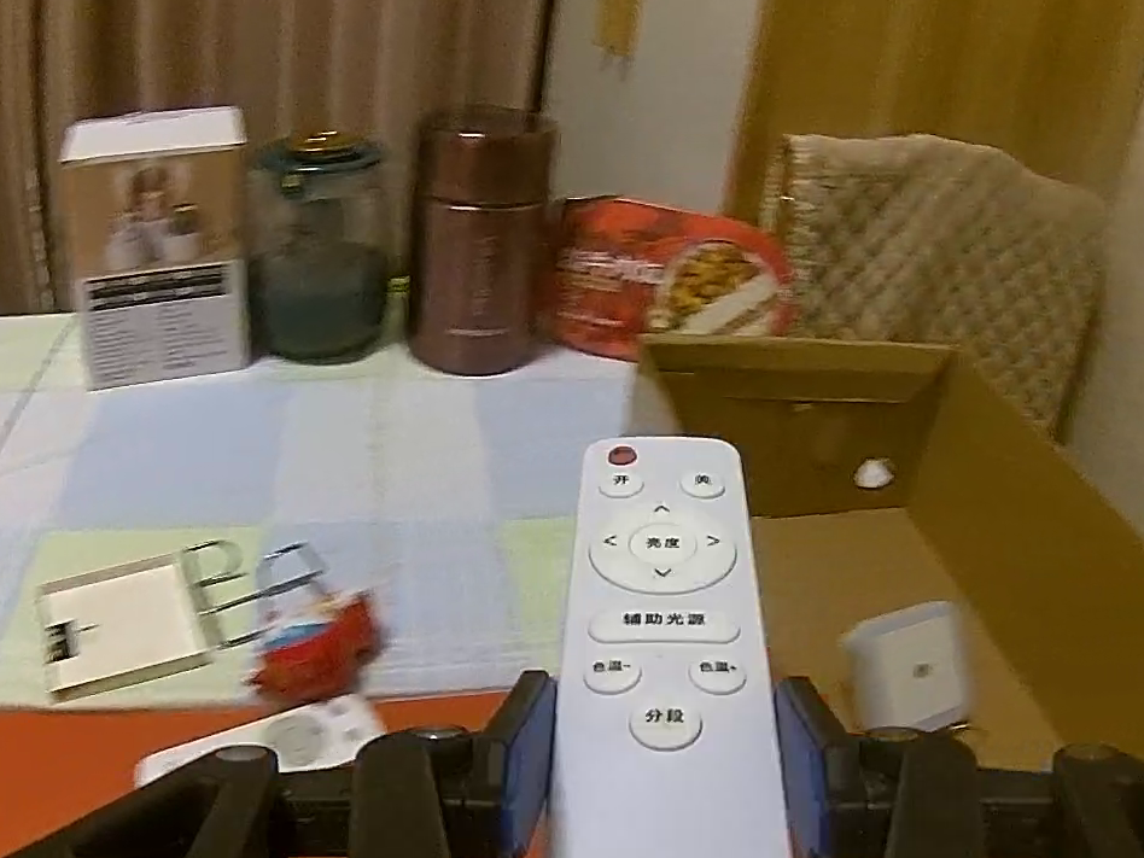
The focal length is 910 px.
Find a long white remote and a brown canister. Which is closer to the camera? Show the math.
Long white remote: at (664, 812), depth ≈ 11.7 cm
Brown canister: at (483, 196), depth ≈ 62.1 cm
Compare the depths: 11.7 < 62.1
Closer to the camera: long white remote
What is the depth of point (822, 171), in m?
0.765
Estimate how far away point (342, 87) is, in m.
1.345
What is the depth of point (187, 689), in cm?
39.6
